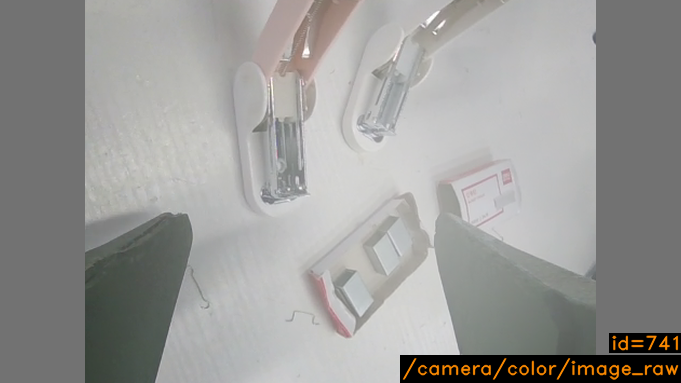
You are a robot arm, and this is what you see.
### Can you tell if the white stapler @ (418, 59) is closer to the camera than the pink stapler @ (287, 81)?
No

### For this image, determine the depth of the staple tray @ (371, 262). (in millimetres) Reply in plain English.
From the viewpoint of this photo, the staple tray @ (371, 262) is 224 millimeters away.

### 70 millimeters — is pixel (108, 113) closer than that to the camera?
No

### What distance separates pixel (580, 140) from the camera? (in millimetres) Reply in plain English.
Looking through the camera, pixel (580, 140) is about 399 millimeters away.

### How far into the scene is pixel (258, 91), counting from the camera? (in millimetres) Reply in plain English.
Measured from the camera, pixel (258, 91) is 161 millimeters away.

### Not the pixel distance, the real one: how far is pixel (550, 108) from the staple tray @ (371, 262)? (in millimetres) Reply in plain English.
The real-world distance between pixel (550, 108) and the staple tray @ (371, 262) is approximately 235 millimeters.

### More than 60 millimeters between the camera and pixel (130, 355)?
Yes

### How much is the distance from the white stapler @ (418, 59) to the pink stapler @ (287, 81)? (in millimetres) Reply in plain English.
The real-world distance between the white stapler @ (418, 59) and the pink stapler @ (287, 81) is approximately 83 millimeters.

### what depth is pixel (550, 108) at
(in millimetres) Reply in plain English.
By my estimate, pixel (550, 108) is 361 millimeters from the camera.

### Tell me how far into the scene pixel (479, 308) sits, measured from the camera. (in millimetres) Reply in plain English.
Pixel (479, 308) lies at roughly 113 millimeters from the camera.

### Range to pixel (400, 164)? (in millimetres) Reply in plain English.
Seen from the camera, pixel (400, 164) lies at a depth of 245 millimeters.

